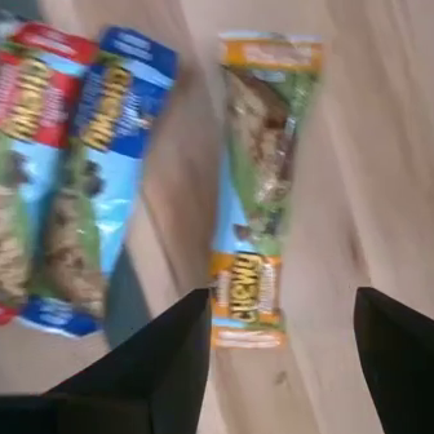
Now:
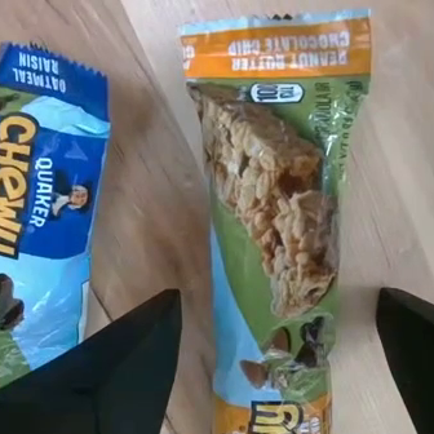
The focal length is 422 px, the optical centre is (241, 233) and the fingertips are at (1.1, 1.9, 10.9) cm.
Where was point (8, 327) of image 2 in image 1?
[94, 196]
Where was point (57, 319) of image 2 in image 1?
[126, 195]
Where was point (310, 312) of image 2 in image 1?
[276, 203]
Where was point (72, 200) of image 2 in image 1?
[143, 125]
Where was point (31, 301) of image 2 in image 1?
[112, 181]
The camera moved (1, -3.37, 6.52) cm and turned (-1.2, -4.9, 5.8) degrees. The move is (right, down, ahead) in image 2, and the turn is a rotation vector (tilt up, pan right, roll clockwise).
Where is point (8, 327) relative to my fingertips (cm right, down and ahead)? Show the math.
Match in image 1: (94, 196)
Lens distortion: small
Corrected for the turn = (94, 196) rotated by (1.2, 4.9, -5.8) degrees = (130, 201)
Shift in y = 201 - 327 = -126 px
Pixels from centre = 201 - 233 = -32 px
Depth = (focal length × move down - pixels from centre × move ahead) / shift = (422 × (-3.37) - (-32) × 6.52) / (-126) = (-1422.14 - (-208.64)) / (-126) = -1213.5 / (-126) = 9.6 cm
Right of the camera = (x - centre x) × depth / focal length = (8 - 241) × 9.6 / 422 = -5.3 cm
Down from the camera = (y - centre y) × depth / focal length = (327 - 233) × 9.6 / 422 = 2.1 cm
Offset = (right, down, depth) - fingertips = (-5.3, 2.1, 9.6) - (1.1, 1.9, 10.9) = (-6.4, 0.2, -1.3) cm
Is that point where the fingertips would close? no
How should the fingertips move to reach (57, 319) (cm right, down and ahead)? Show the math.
Match in image 1: (126, 195)
Lens distortion: small
Corrected for the turn = (126, 195) rotated by (1.2, 4.9, -5.8) degrees = (160, 197)
Shift in y = 197 - 319 = -122 px
Pixels from centre = 197 - 233 = -36 px
Depth = (focal length × move down - pixels from centre × move ahead) / shift = (422 × (-3.37) - (-36) × 6.52) / (-122) = (-1422.14 - (-234.72)) / (-122) = -1187.42 / (-122) = 9.7 cm
Right of the camera = (x - centre x) × depth / focal length = (57 - 241) × 9.7 / 422 = -4.2 cm
Down from the camera = (y - centre y) × depth / focal length = (319 - 233) × 9.7 / 422 = 2.0 cm
Offset = (right, down, depth) - fingertips = (-4.2, 2.0, 9.7) - (1.1, 1.9, 10.9) = (-5.3, 0.1, -1.2) cm
Is that point where the fingertips would close? no
